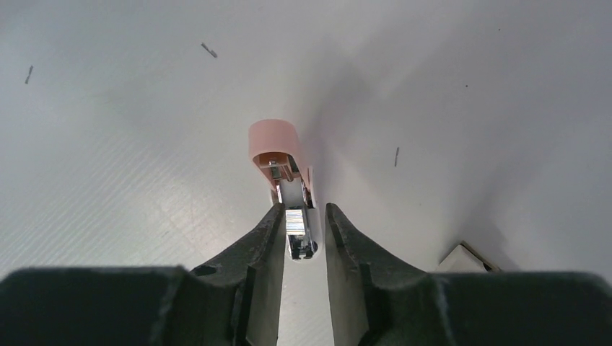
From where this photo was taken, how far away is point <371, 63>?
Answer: 18.9 centimeters
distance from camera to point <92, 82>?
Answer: 20.3 centimeters
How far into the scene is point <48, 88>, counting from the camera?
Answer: 20.5 centimeters
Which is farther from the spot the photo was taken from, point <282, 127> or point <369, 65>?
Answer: point <369, 65>
